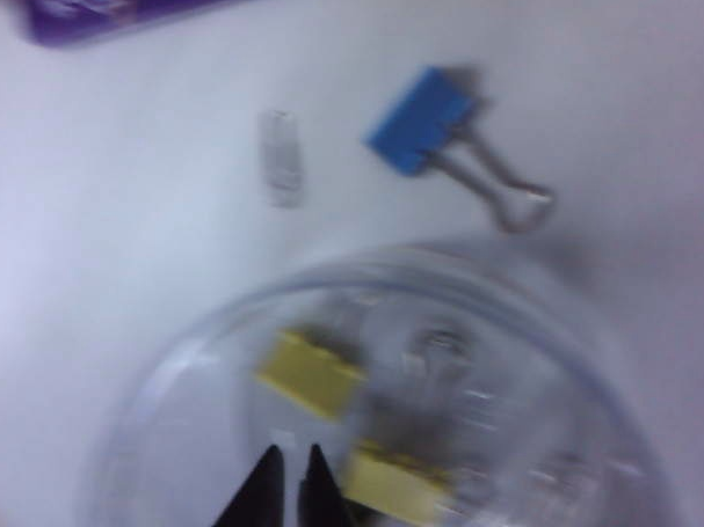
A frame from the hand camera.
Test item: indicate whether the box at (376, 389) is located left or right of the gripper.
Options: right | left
right
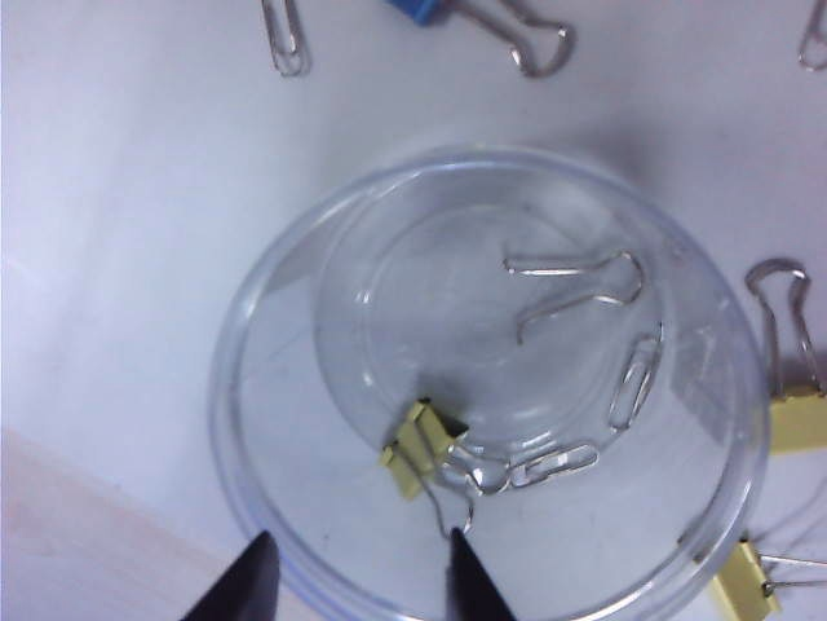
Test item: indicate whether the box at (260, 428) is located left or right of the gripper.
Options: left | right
left
